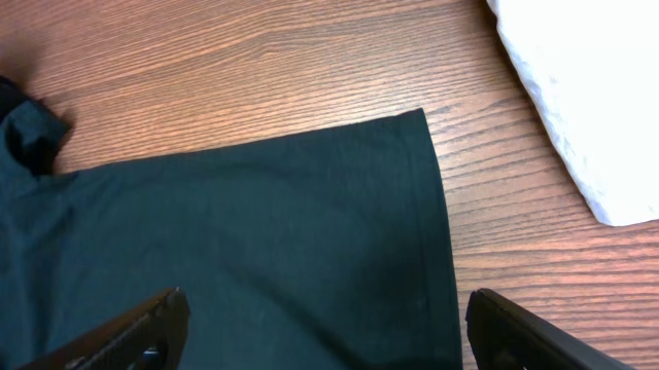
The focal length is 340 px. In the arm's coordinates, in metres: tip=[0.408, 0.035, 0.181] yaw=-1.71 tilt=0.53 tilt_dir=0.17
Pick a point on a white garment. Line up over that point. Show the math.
White garment: pixel (582, 42)
Where the gripper would land: (366, 242)
Gap right in the image ≈ 0.131 m
Gap up in the image ≈ 0.128 m
Image right, in the arm's axes = (cos(yaw), sin(yaw)) = (cos(-1.71), sin(-1.71)) = (-0.139, -0.990)
Image up, in the arm's axes = (-sin(yaw), cos(yaw)) = (0.990, -0.139)
Move = gap right × image right + gap up × image up = 0.131 × (-0.139, -0.990) + 0.128 × (0.990, -0.139) = (0.109, -0.147) m
Target = tip + move = (0.408, 0.035) + (0.109, -0.147) = (0.517, -0.112) m
Distance to move = √(0.109² + (-0.147)²) = 0.183 m
Lined up to begin with (within 0.02 m)? 0.183 ≥ 0.02, so no
